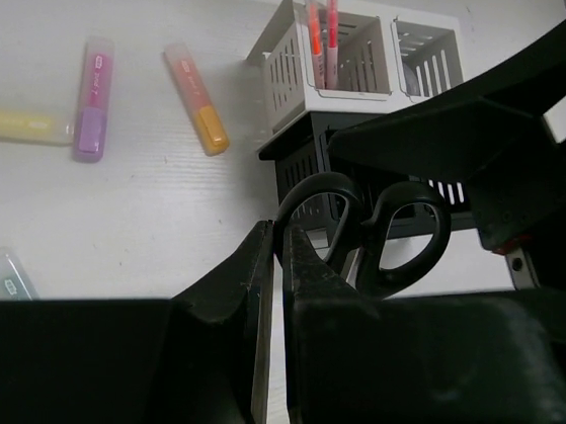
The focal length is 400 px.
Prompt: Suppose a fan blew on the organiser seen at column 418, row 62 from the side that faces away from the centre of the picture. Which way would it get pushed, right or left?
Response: Left.

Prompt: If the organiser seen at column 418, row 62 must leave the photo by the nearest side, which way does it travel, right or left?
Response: Right.

